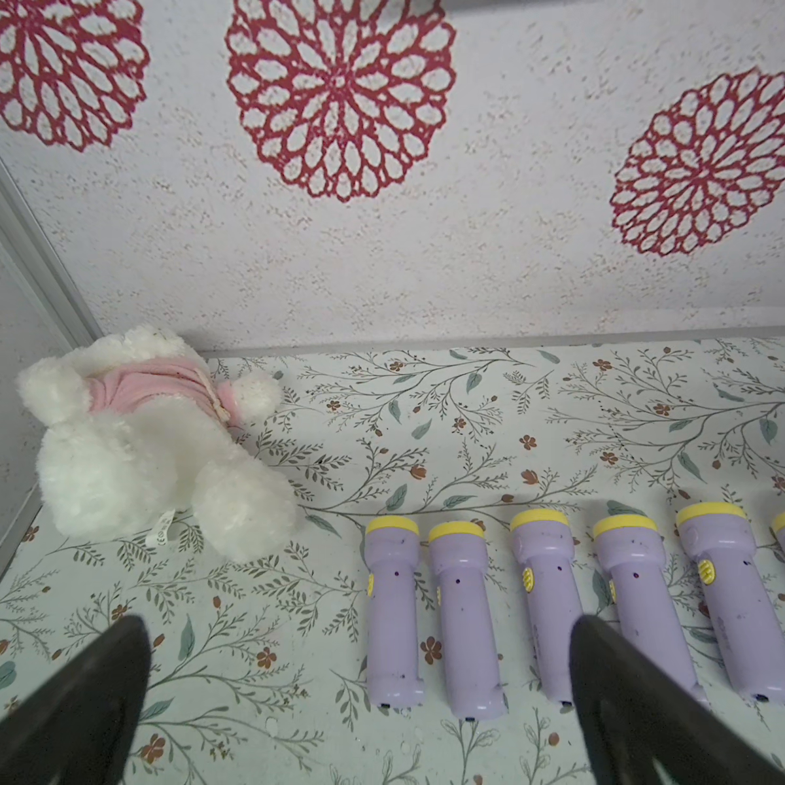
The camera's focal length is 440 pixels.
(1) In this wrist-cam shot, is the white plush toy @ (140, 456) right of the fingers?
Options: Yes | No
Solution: No
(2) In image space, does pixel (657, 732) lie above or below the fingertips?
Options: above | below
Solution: below
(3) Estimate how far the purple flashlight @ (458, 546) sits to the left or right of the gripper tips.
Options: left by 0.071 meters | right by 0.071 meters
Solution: right by 0.071 meters
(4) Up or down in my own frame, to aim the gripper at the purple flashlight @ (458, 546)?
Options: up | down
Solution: down
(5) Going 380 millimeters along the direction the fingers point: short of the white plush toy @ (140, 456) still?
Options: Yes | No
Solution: No
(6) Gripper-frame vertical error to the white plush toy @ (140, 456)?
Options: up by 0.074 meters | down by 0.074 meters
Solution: down by 0.074 meters
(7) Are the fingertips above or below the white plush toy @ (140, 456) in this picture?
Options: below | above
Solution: below
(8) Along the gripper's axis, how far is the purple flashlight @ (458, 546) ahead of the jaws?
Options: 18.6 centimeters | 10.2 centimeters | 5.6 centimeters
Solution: 18.6 centimeters
